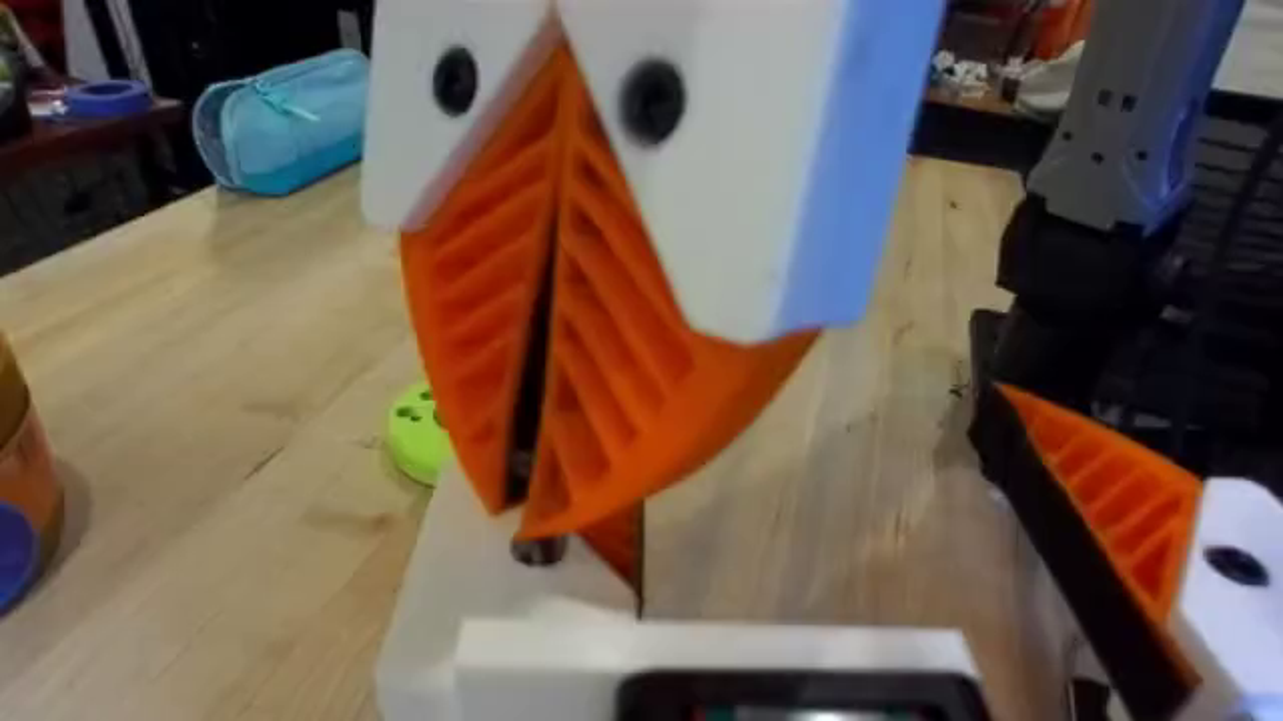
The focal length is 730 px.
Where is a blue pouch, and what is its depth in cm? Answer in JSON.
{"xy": [289, 115], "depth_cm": 70.4}
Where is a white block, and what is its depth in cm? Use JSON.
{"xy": [502, 601], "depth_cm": 12.1}
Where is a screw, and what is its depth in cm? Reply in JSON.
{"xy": [538, 545], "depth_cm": 15.6}
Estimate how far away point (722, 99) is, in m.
0.10
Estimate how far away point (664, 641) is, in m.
0.09
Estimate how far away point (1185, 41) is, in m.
0.33
